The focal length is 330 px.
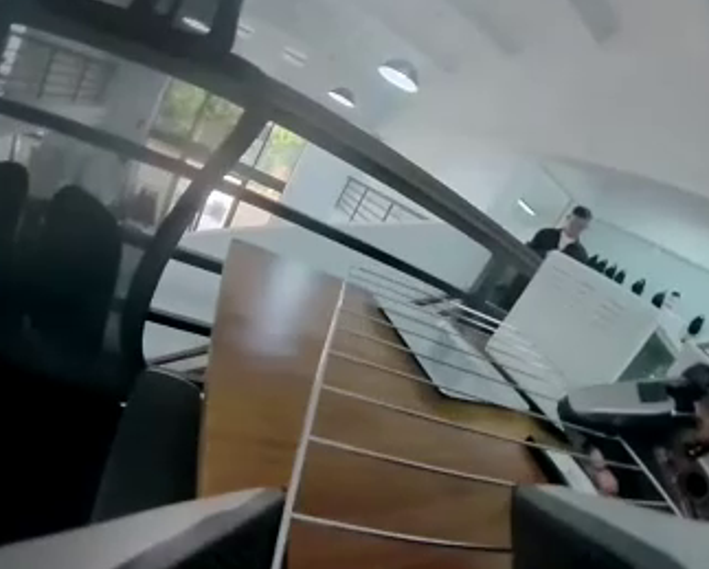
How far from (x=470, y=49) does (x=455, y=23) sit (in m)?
0.510

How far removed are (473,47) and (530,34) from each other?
0.973 m

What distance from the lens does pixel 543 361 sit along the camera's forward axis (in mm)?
509

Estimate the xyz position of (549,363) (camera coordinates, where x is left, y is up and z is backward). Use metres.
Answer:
(-0.335, -0.131, -0.496)

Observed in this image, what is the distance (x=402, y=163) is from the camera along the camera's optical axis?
2.486 feet

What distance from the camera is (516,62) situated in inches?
148.53

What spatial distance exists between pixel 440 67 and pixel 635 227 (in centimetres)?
387.0

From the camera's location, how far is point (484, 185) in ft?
12.958

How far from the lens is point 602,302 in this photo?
45.0 centimetres

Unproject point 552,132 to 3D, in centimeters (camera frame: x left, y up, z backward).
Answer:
(-195.3, 160.8, -291.5)

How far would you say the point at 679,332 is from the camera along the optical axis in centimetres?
270.9

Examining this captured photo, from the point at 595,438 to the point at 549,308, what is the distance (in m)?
0.385

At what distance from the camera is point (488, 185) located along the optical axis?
387.2 cm

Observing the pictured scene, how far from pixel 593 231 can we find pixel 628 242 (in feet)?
1.879

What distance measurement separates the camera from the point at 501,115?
12.207 ft

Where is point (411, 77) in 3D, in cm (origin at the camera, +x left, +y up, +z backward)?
(-62.4, 250.1, -367.8)

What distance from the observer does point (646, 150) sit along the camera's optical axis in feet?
6.433
